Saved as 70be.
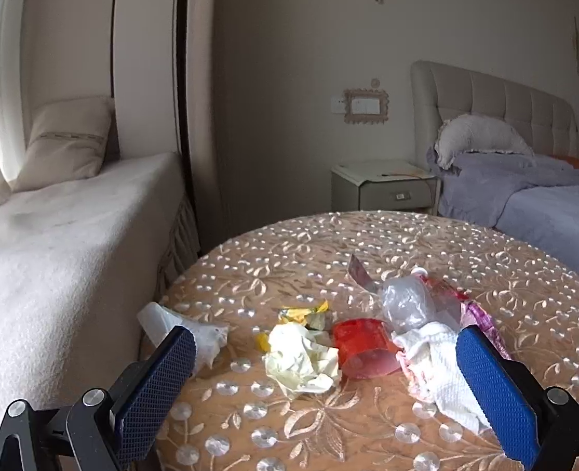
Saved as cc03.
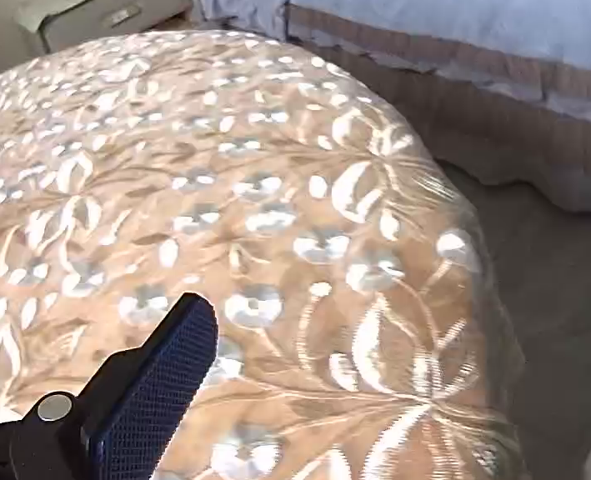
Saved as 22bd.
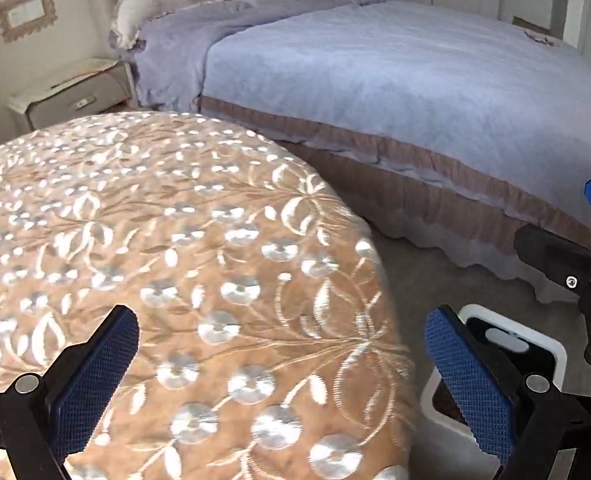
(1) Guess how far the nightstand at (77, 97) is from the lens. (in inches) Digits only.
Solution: 41.3
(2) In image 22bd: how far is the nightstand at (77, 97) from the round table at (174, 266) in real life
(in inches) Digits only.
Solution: 47.5
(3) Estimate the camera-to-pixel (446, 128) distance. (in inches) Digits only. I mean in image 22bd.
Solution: 27.5
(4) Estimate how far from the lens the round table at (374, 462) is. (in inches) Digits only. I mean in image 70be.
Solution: 8.8
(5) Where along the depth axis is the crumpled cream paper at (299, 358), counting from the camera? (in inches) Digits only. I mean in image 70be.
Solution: 11.4
